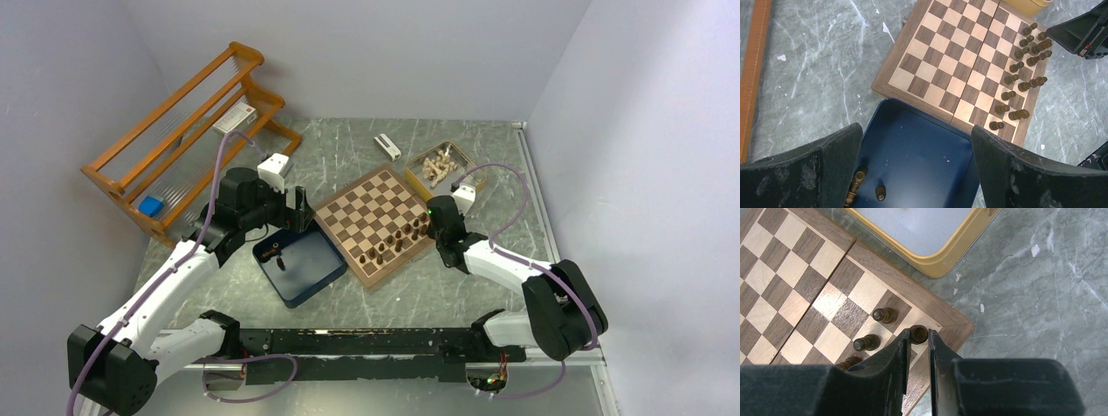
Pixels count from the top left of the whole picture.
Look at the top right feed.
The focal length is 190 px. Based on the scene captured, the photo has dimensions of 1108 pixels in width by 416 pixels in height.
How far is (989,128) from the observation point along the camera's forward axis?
0.33 m

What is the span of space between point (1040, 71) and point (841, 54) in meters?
0.38

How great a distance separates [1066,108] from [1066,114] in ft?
0.04

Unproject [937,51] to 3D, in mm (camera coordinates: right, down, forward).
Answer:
(25, -95, 334)

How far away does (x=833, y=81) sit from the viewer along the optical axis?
0.31m

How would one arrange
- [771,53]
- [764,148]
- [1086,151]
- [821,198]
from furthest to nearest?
[1086,151] > [771,53] > [764,148] > [821,198]

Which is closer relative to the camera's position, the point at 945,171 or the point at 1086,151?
the point at 945,171

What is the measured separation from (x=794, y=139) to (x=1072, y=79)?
1.855 ft

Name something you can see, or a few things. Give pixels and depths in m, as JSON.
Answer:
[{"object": "dark blue box", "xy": [926, 156], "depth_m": 0.321}]

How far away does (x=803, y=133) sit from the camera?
29.1 cm

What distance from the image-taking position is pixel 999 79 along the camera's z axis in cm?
35.1

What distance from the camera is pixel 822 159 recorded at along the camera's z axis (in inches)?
3.60

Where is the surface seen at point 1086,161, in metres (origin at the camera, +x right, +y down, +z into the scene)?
(0.346, 0.119, 0.392)

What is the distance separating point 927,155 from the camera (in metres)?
0.32

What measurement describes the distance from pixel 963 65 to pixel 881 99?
159mm

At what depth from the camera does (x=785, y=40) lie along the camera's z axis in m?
0.31

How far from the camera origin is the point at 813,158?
0.276 ft

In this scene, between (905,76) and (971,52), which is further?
(971,52)
